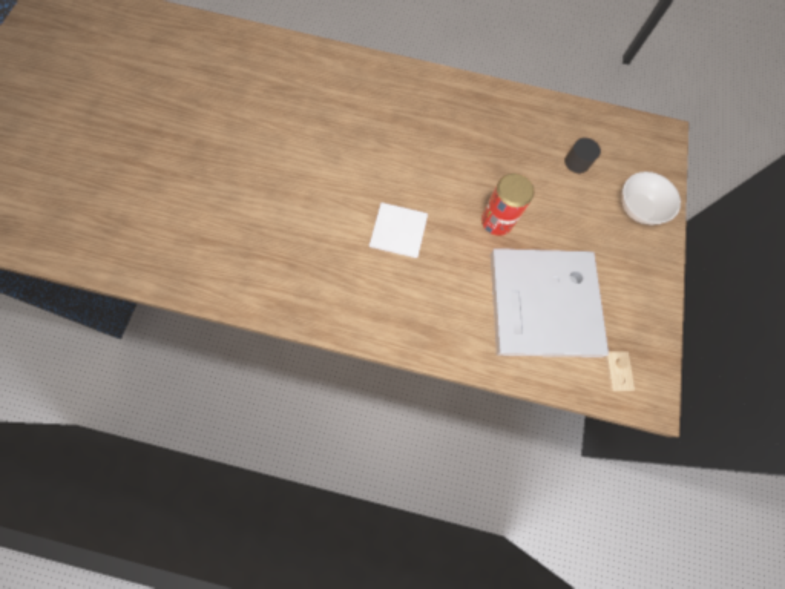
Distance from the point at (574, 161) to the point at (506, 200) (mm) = 251
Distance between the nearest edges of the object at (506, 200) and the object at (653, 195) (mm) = 211
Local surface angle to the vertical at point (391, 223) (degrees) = 90
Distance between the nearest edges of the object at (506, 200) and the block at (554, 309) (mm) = 38
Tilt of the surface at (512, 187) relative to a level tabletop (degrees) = 0
